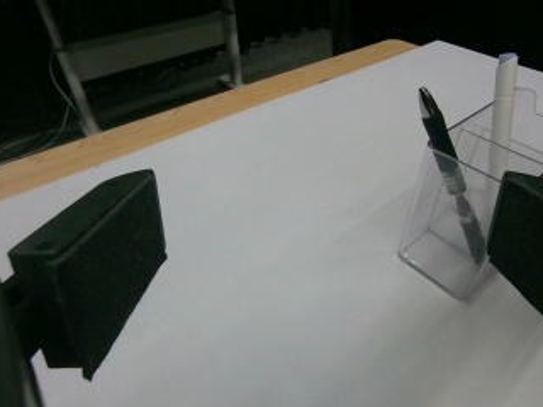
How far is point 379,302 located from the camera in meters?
0.255

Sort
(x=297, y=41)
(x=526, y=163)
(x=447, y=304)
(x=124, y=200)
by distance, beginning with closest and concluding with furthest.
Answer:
1. (x=124, y=200)
2. (x=526, y=163)
3. (x=447, y=304)
4. (x=297, y=41)

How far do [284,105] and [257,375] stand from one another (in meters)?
0.345

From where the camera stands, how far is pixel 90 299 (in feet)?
0.221

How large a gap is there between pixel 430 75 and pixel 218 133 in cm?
33.3

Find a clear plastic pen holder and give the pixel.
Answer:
(435, 250)

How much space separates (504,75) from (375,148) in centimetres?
16.6

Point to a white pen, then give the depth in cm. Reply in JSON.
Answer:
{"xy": [503, 97], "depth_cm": 24.2}

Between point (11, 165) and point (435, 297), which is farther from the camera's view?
point (11, 165)

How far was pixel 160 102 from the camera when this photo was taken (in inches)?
78.03

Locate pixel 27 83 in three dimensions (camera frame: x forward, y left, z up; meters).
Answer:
(1.619, 1.021, 0.504)

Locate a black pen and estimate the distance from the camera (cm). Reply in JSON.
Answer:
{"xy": [447, 160], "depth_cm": 20.7}

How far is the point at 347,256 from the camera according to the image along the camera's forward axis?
0.287m

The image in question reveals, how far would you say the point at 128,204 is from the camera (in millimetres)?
77

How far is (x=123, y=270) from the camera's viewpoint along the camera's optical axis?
0.076 metres

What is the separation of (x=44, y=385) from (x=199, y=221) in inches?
6.05

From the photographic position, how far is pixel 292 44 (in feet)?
8.341

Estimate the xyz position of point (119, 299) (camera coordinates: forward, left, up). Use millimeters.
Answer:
(76, 30, -19)

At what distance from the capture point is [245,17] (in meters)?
2.382

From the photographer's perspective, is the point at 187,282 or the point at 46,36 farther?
the point at 46,36
